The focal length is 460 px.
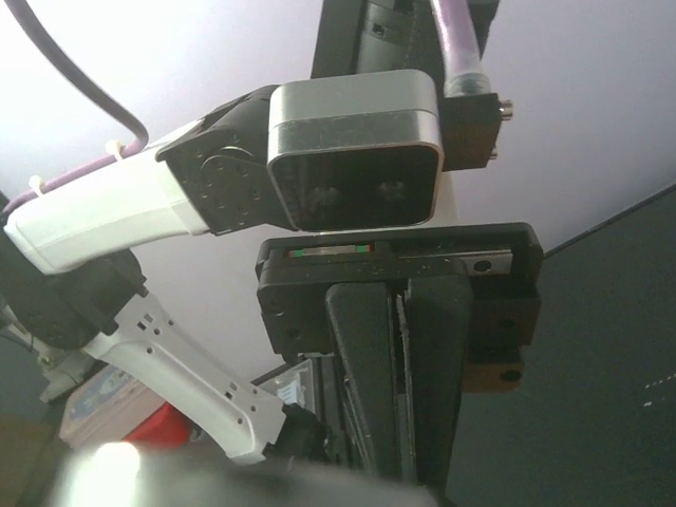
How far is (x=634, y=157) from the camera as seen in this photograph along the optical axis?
2.335 feet

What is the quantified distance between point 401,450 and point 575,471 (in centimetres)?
38.2

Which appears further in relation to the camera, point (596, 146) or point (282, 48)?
point (596, 146)

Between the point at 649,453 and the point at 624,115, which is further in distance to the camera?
the point at 624,115

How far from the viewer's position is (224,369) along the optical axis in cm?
44.2

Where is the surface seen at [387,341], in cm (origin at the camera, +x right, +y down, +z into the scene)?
(1.5, 2.7, 13.9)

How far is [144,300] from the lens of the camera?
41.0 cm

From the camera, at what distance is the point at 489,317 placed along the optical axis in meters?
0.16

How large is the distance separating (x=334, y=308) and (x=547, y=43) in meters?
0.64

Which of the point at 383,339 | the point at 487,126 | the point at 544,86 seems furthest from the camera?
the point at 544,86

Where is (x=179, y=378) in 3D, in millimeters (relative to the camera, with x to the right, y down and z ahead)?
(-144, 113, 407)

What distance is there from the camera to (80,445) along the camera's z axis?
79.7cm

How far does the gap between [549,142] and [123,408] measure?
826 mm

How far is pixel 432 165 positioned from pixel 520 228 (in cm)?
6.2

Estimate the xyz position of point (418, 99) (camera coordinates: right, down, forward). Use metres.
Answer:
(0.019, -0.037, 0.110)

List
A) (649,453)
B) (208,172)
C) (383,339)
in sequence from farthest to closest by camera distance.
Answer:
(649,453) > (208,172) > (383,339)

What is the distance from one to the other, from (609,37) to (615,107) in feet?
0.32

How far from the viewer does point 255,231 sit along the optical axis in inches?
27.97

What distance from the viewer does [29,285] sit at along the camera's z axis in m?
0.34

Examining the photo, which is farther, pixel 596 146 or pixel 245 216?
pixel 596 146

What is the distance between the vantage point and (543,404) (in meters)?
0.50

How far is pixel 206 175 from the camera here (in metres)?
0.23

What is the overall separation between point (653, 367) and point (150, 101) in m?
0.68
